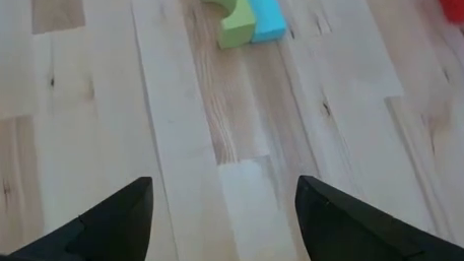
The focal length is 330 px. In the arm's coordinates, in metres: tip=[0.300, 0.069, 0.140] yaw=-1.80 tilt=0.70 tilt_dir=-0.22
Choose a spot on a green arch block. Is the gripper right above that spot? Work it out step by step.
Green arch block: pixel (227, 6)
Spot straight below the gripper: (210, 225)
Gap right in the picture: about 0.018 m
Gap up in the picture: about 0.189 m
Picture right, in the arm's axes = (cos(yaw), sin(yaw)) = (cos(-1.80), sin(-1.80)) = (-0.227, -0.974)
Picture up, in the arm's axes = (-sin(yaw), cos(yaw)) = (0.974, -0.227)
Move = gap right * picture right + gap up * picture up = 0.018 * (-0.227, -0.974) + 0.189 * (0.974, -0.227) = (0.180, -0.060) m
Target = tip + move = (0.300, 0.069) + (0.180, -0.060) = (0.480, 0.009) m
Length of the move = sqrt(0.180^2 + (-0.060)^2) = 0.190 m
Lined up (within 0.02 m)? 0.190 >= 0.02, so no
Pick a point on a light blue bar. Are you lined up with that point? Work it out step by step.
Light blue bar: pixel (261, 6)
Spot straight below the gripper: (210, 225)
Gap right in the picture: about 0.046 m
Gap up in the picture: about 0.182 m
Picture right, in the arm's axes = (cos(yaw), sin(yaw)) = (cos(-1.80), sin(-1.80)) = (-0.227, -0.974)
Picture up, in the arm's axes = (-sin(yaw), cos(yaw)) = (0.974, -0.227)
Move = gap right * picture right + gap up * picture up = 0.046 * (-0.227, -0.974) + 0.182 * (0.974, -0.227) = (0.167, -0.086) m
Target = tip + move = (0.300, 0.069) + (0.167, -0.086) = (0.467, -0.017) m
Length of the move = sqrt(0.167^2 + (-0.086)^2) = 0.188 m
Lined up (within 0.02 m)? 0.188 >= 0.02, so no
